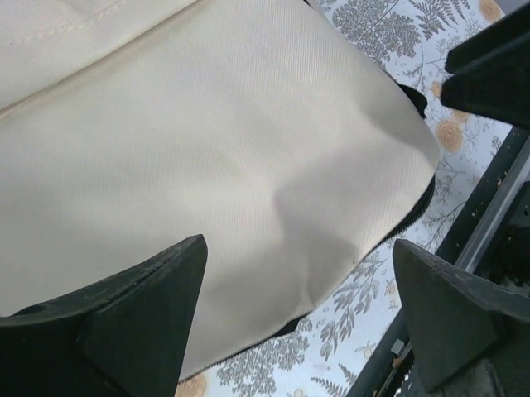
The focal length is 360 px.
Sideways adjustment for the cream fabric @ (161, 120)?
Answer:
Left by 7.1 cm.
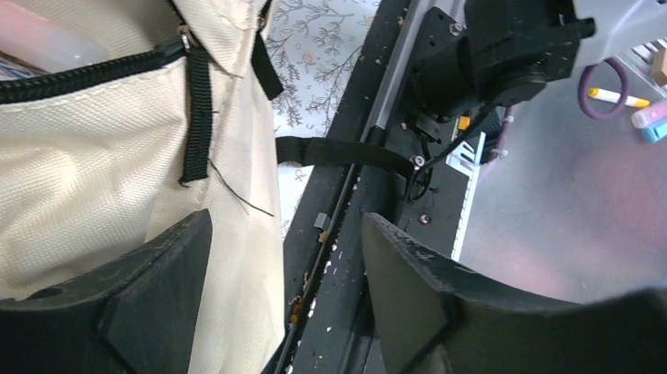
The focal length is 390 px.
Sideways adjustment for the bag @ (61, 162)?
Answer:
Left by 6.2 cm.
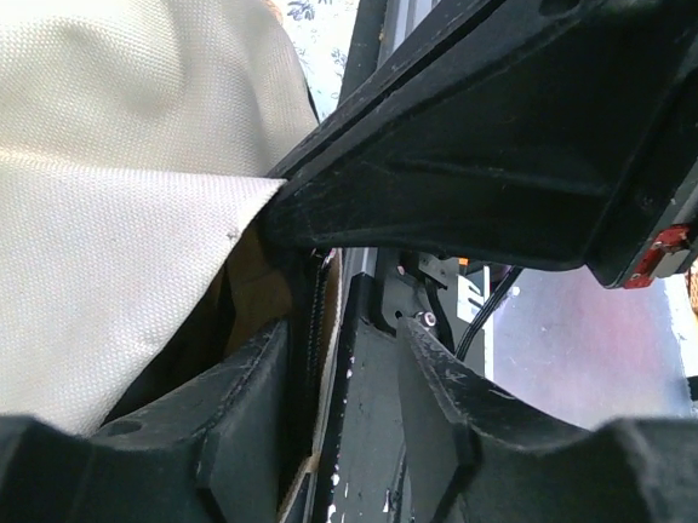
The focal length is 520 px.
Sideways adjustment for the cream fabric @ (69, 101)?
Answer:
Left by 6.1 cm.
